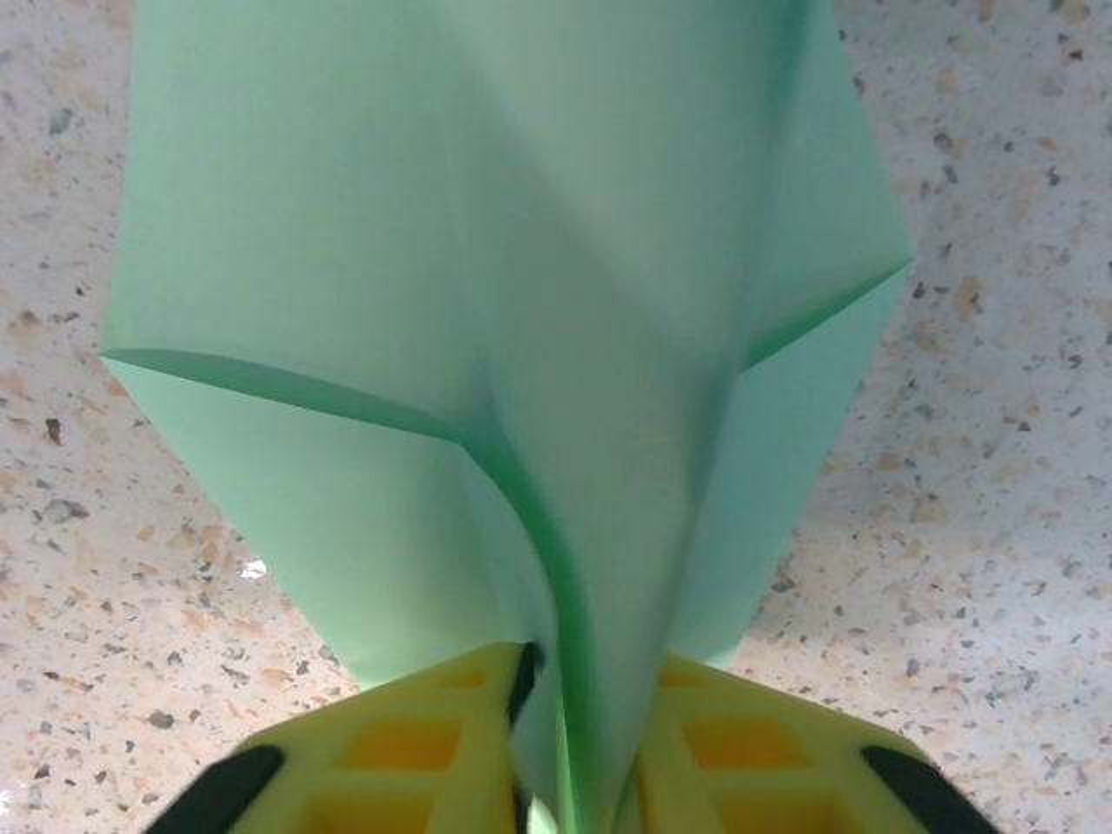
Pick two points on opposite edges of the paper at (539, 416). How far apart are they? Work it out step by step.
Actual size ≈ 9.1 cm
Edges: (150, 416), (841, 416)
Size in the image = 841 − 150 = 691 px
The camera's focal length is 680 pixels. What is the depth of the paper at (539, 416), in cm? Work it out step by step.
Depth = focal length × actual size / size in the image = 680 × 9.1 / 691 = 9.0 cm
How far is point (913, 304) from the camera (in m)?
0.086
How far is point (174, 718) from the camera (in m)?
0.105
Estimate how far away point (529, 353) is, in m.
0.085
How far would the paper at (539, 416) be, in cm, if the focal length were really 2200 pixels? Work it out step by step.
Depth = focal length × actual size / size in the image = 2200 × 9.1 / 691 = 29.0 cm
